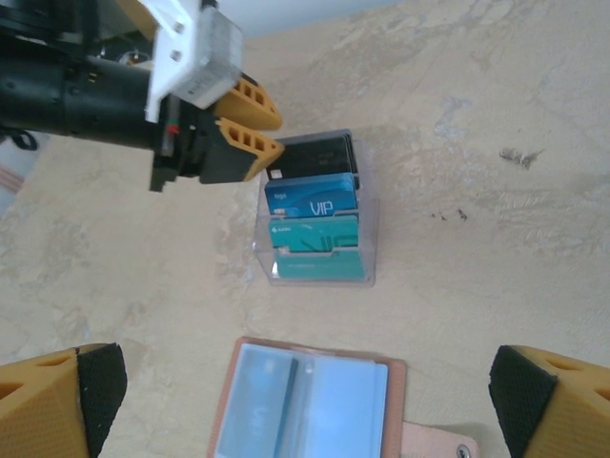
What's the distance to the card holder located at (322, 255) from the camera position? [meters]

The depth is 0.336 meters.

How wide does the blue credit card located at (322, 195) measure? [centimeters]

Just about 3.7 centimeters.

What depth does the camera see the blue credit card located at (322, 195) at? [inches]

Its depth is about 13.4 inches.

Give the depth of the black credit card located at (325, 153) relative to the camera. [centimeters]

About 34.3 centimeters from the camera.

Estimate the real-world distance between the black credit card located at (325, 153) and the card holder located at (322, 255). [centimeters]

That's roughly 9.3 centimeters.

